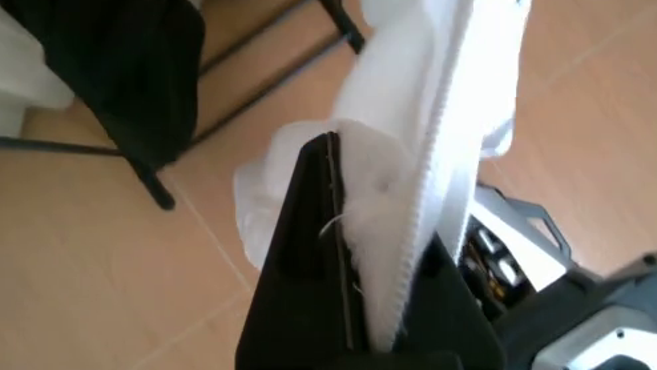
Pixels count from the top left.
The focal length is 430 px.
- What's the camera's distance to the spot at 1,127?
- 118 cm.
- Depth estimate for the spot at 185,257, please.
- 132 cm.
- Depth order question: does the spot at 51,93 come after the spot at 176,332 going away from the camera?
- Nope.
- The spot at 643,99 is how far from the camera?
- 138 cm.
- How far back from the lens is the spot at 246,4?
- 131 cm.
